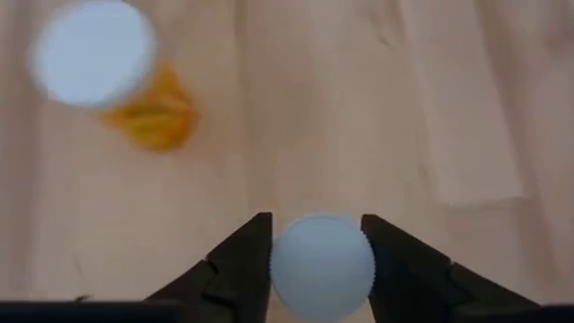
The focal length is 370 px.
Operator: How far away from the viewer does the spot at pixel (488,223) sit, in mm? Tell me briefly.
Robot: I'd say 174mm.
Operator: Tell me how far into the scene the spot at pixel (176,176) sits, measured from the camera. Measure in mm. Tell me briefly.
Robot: 189mm or so.
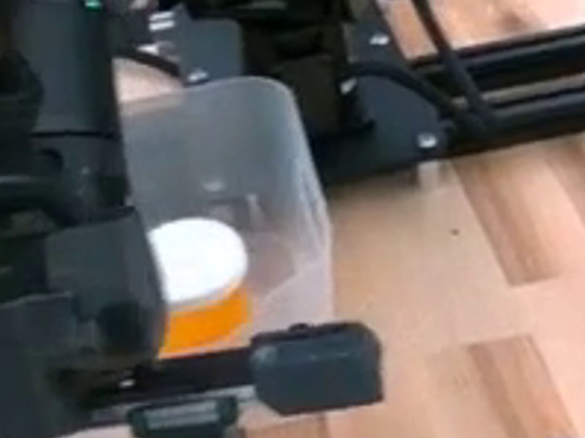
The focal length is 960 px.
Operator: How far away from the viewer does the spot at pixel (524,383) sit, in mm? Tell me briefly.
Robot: I'd say 378mm.
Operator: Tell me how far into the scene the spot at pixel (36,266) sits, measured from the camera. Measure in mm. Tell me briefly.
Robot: 214mm or so.
